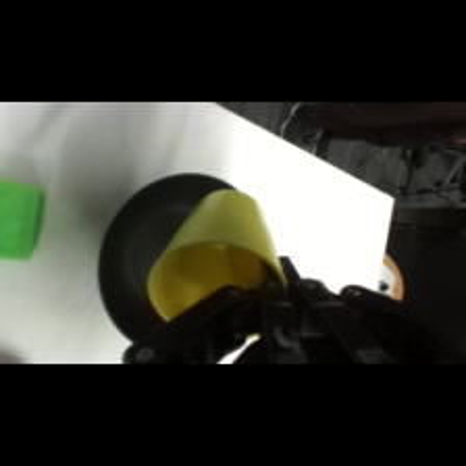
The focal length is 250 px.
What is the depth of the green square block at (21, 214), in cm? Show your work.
Real span ≈ 5.3 cm
Edge pixels: (21, 184), (21, 259)
Span in pixels = 259 − 184 = 75 px
Depth = focal length × real span ÷ span in pixels = 250 × 5.3 ÷ 75 = 17.7 cm
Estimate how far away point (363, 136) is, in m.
1.161
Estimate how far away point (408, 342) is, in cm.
9.6
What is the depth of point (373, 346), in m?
0.075
